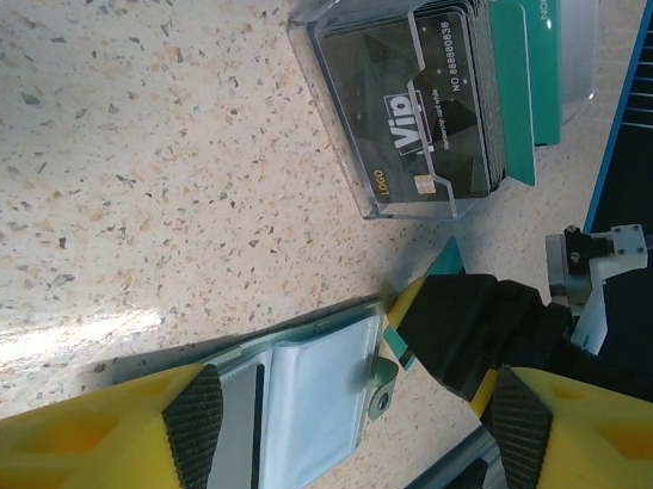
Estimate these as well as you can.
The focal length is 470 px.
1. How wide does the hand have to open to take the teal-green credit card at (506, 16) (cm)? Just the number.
1.2
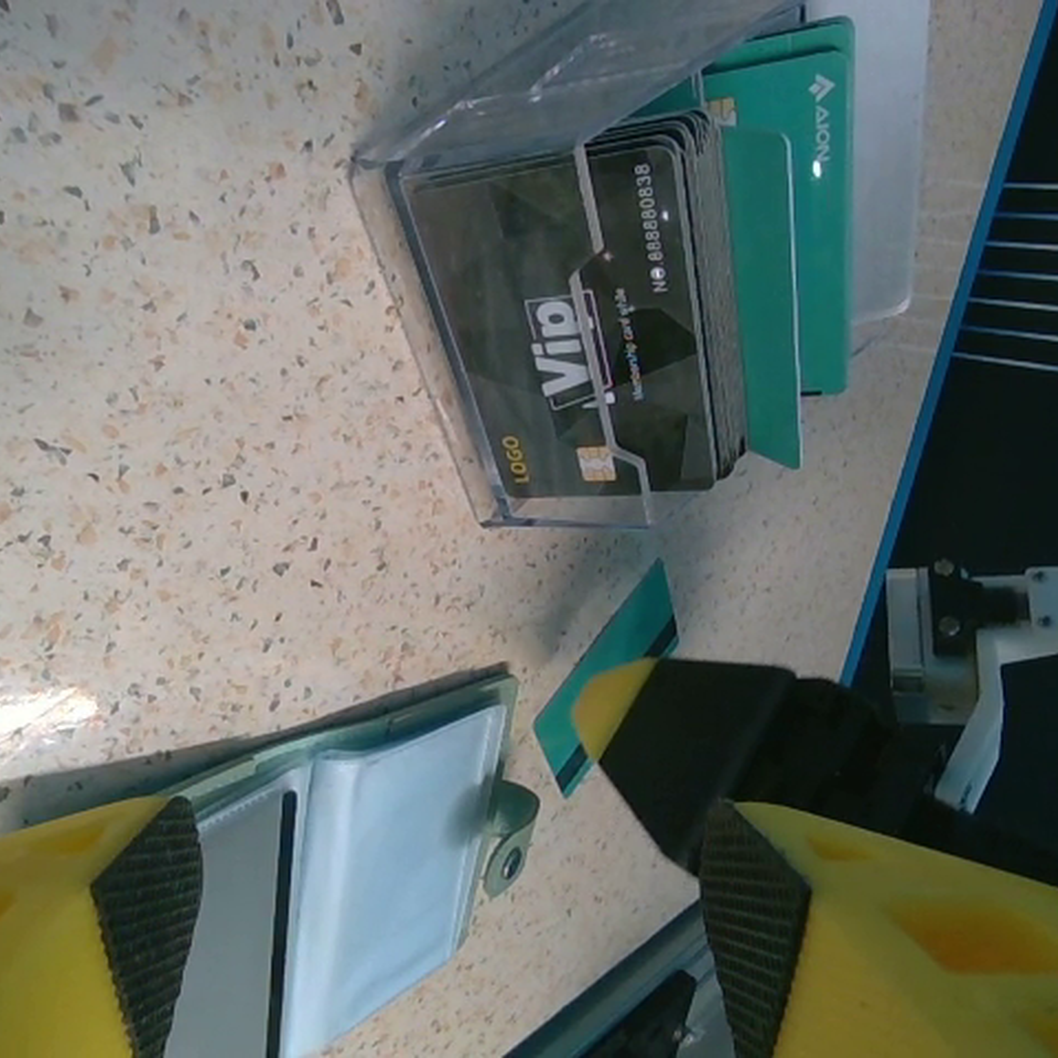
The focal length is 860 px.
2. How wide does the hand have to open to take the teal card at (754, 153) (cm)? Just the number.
1.2
